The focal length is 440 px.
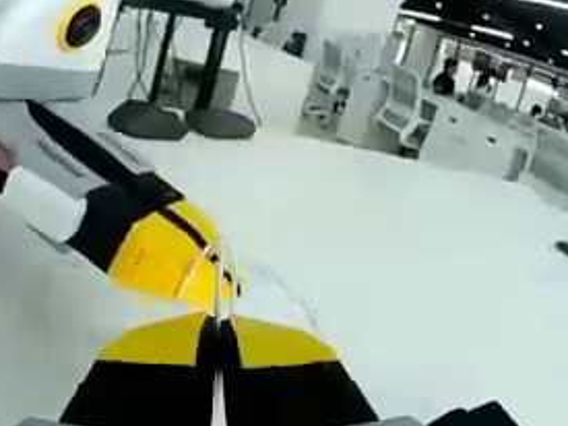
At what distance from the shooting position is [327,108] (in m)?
4.411

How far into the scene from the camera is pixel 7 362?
6.43 inches

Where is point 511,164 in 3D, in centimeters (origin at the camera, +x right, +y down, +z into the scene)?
(149.1, -24.8, 257.3)

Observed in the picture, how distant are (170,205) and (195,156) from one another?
1.075 feet

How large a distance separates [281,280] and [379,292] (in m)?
0.087

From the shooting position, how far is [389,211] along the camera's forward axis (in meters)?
0.552

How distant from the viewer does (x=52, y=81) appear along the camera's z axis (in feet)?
0.564

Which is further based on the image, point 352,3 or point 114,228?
point 352,3

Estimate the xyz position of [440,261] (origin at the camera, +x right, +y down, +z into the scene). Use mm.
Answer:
(172, 58, 458)

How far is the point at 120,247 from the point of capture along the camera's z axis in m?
0.156

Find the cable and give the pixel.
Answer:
[217, 294]

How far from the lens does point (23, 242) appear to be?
242 millimetres

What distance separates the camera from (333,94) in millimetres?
4324

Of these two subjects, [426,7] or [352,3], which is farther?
[426,7]

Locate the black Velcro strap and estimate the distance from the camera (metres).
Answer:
[476, 424], 0.235 metres

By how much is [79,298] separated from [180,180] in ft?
0.695

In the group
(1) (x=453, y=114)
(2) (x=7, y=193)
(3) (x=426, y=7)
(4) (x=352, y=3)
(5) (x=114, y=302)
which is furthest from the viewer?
(3) (x=426, y=7)

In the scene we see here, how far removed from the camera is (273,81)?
7.385ft

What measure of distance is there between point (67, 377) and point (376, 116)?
3.713 metres
